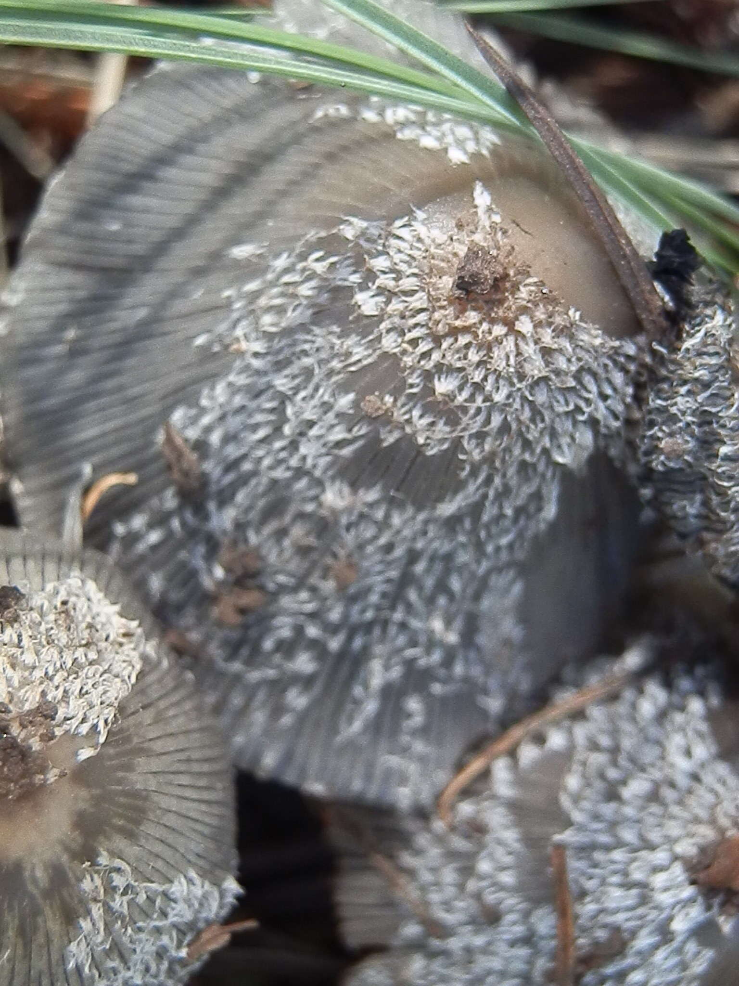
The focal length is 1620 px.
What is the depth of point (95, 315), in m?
0.095
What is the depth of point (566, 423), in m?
0.090
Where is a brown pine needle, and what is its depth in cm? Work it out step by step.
Location: (587, 195)
Opposite edges: (469, 27), (664, 329)
Size in pixels = √((664 - 469)² + (329 - 27)²) = 359 px
Actual size ≈ 2.0 cm
Depth = focal length × actual size / size in pixels = 1620 × 2.0 / 359 = 9.0 cm
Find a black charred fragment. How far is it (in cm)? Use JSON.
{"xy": [676, 269], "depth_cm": 9.0}
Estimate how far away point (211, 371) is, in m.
0.092
